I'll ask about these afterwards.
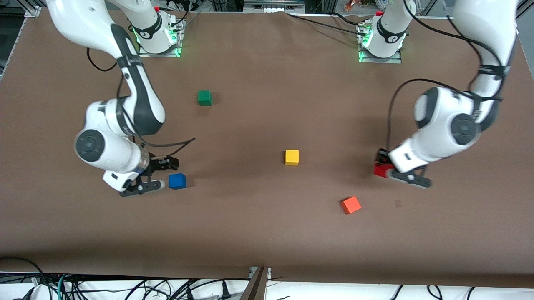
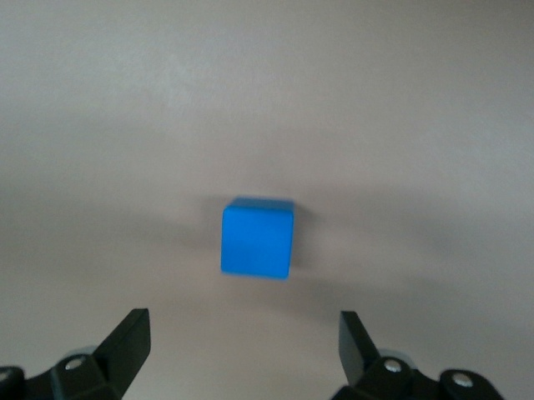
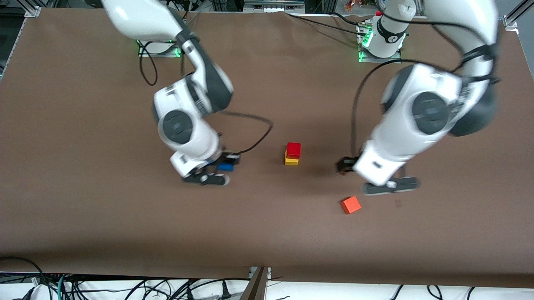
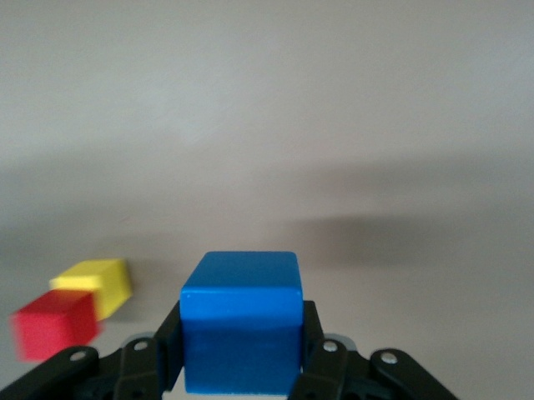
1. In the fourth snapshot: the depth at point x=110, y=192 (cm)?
The distance from the camera to point x=110, y=192 is 35.3 cm.
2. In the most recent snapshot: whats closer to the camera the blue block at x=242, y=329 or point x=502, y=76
Of the two, the blue block at x=242, y=329 and point x=502, y=76, the one nearest the camera is the blue block at x=242, y=329.
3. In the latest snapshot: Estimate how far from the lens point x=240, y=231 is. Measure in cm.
From the lens, point x=240, y=231 is about 35.0 cm away.
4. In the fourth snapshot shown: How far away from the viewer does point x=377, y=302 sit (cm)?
The z-distance from the camera to point x=377, y=302 is 35.5 cm.
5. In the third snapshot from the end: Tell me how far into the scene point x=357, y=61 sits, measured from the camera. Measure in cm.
Judging by eye, point x=357, y=61 is 23.9 cm from the camera.
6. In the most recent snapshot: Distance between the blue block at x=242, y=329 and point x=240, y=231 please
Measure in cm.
The estimated distance from point x=240, y=231 to the blue block at x=242, y=329 is 22.1 cm.
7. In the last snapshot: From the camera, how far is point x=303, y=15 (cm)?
The distance between the lens and point x=303, y=15 is 29.6 cm.
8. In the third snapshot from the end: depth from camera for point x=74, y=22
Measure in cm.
The distance between the lens and point x=74, y=22 is 24.8 cm.
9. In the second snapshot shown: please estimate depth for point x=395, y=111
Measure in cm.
Looking through the camera, point x=395, y=111 is about 24.4 cm away.
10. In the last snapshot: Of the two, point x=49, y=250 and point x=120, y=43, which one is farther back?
Of point x=49, y=250 and point x=120, y=43, the one farther from the camera is point x=49, y=250.
